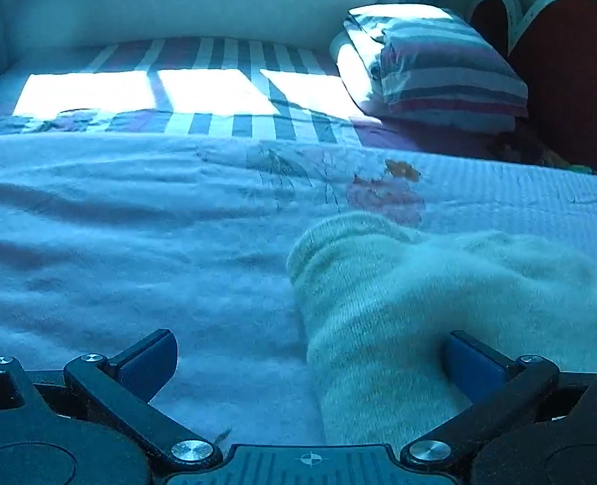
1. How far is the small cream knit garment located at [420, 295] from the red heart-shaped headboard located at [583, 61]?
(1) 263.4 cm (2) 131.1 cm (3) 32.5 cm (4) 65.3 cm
(2) 131.1 cm
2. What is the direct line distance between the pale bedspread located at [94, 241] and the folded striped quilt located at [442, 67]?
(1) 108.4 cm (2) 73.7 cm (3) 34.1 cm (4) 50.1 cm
(1) 108.4 cm
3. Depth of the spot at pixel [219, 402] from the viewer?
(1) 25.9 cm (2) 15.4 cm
(2) 15.4 cm
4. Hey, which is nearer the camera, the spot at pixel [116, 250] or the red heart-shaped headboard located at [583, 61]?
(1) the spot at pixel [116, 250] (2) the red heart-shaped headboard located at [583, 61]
(1) the spot at pixel [116, 250]
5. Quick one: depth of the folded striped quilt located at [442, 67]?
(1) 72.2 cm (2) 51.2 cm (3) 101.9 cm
(3) 101.9 cm
